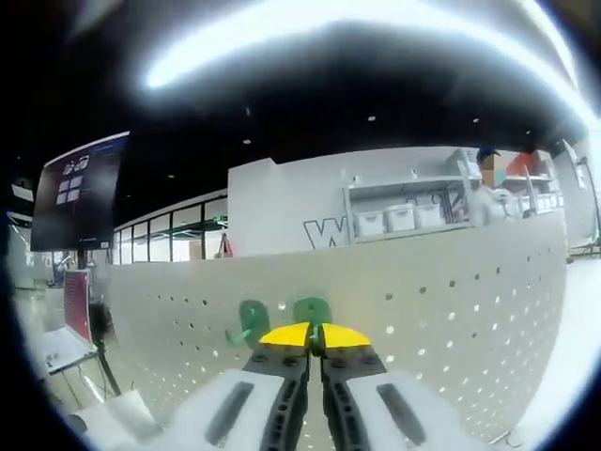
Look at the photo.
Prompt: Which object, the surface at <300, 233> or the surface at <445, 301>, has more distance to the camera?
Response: The surface at <300, 233>, it's more distant.

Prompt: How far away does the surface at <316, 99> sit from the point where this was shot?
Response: Maybe 1.86 meters.

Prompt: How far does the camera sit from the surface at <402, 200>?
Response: Approximately 2.50 meters.

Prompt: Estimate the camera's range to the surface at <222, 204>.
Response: Depth: 3.73 meters.

